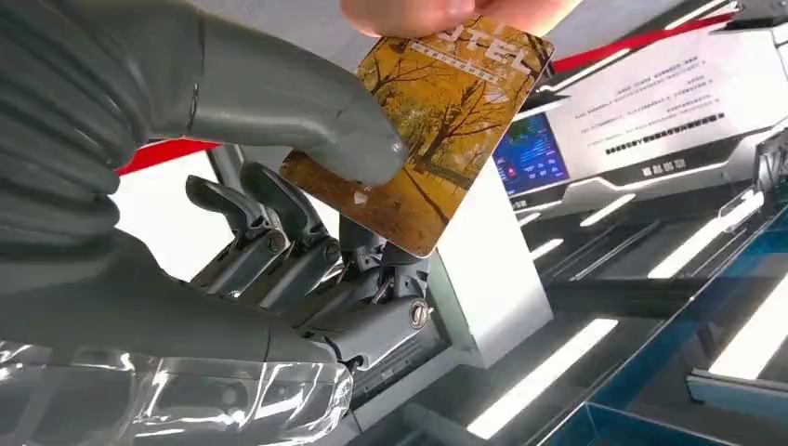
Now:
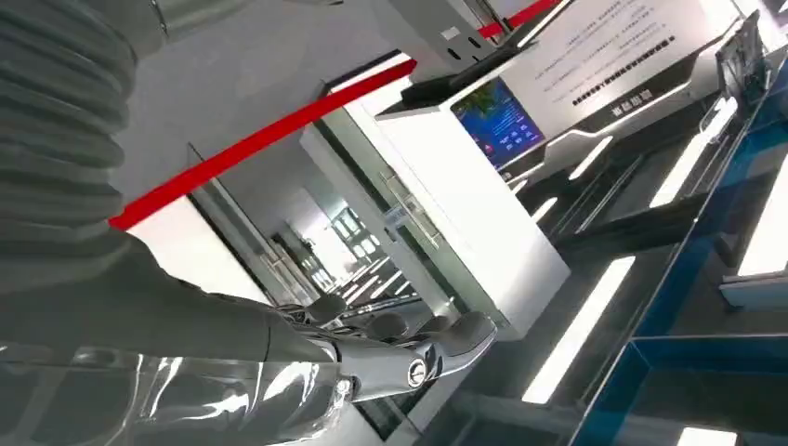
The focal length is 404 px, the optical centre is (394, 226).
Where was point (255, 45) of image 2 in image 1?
[303, 17]
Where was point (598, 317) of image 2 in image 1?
[565, 369]
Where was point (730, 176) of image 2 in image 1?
[735, 268]
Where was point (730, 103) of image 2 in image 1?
[757, 197]
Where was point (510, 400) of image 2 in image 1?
[456, 425]
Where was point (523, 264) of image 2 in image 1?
[509, 296]
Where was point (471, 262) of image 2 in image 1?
[458, 281]
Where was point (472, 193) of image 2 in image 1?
[479, 214]
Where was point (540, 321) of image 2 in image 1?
[509, 355]
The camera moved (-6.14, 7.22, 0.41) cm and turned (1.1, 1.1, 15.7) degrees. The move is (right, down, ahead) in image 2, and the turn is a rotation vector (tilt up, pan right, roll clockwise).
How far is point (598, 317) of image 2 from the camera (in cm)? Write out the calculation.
Same point in image 1: (565, 369)
Lens distortion: small
With the camera's turn undone = (565, 369) rotated by (-1.1, -1.1, -15.7) degrees = (590, 326)
Shift in y = 326 − 317 = 9 px, too small to triangulate
Depth by eye ≈ 319.0 cm
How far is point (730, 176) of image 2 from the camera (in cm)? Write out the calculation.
Same point in image 1: (735, 268)
Lens distortion: small
With the camera's turn undone = (735, 268) rotated by (-1.1, -1.1, -15.7) degrees = (722, 184)
Shift in x = 722 − 730 = -8 px, too small to triangulate
Depth by eye ≈ 366.4 cm
